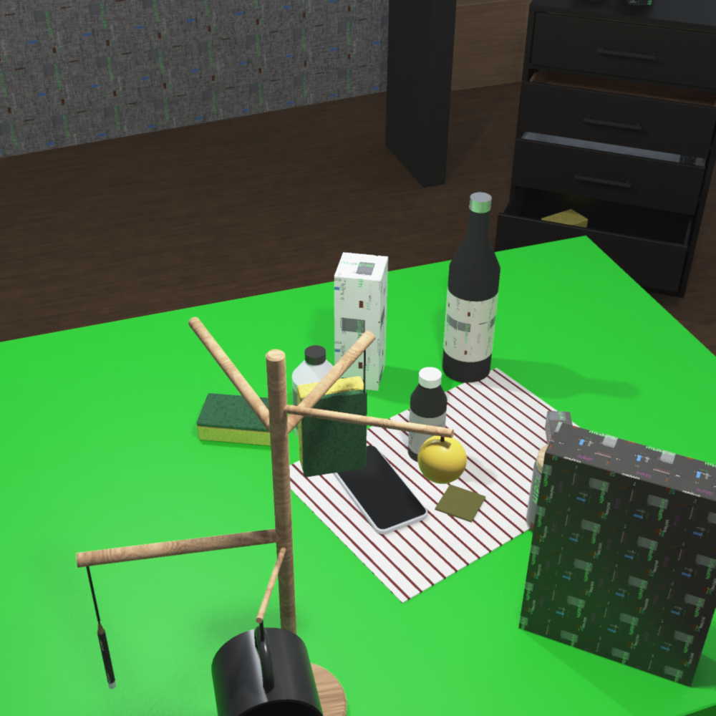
Depth check: is the sponge @ column 333, row 437 in front of the point at column 713, row 455 from the camera's point of view?
[A] Yes [B] No
A
At what distance from the camera does the point at column 359, row 505 appear?
[A] 6.4 m [B] 3.0 m [C] 1.4 m
C
Out of the point at column 488, row 4 and the point at column 367, row 563, which one is the farther away?
[A] the point at column 488, row 4 [B] the point at column 367, row 563
A
Which is further into the scene, the bottle @ column 426, row 407 or the point at column 108, row 165?
[A] the bottle @ column 426, row 407 [B] the point at column 108, row 165
B
What depth does the camera see the box @ column 361, row 313 at?
[A] 1.5 m [B] 0.7 m [C] 3.3 m [D] 0.3 m
A
Is it the point at column 391, row 508 or the point at column 288, row 350 that's closer to the camera?
[A] the point at column 391, row 508 [B] the point at column 288, row 350
A
